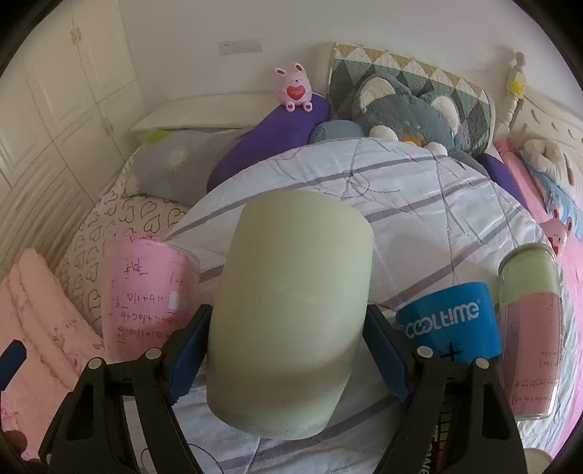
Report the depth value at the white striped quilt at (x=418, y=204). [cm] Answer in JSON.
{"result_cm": 19.4}

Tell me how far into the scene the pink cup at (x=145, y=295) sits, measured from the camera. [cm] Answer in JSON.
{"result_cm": 9.1}

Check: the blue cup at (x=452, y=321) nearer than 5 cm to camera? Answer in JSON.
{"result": false}

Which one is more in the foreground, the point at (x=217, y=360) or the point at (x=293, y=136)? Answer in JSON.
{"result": "point at (x=217, y=360)"}

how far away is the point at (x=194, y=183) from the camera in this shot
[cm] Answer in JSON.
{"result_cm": 75.5}

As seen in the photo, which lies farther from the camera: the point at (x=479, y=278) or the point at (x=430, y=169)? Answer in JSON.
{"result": "point at (x=430, y=169)"}

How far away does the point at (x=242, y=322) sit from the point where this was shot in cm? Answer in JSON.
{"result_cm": 8.2}

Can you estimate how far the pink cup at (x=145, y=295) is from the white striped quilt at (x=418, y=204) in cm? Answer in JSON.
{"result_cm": 23.4}

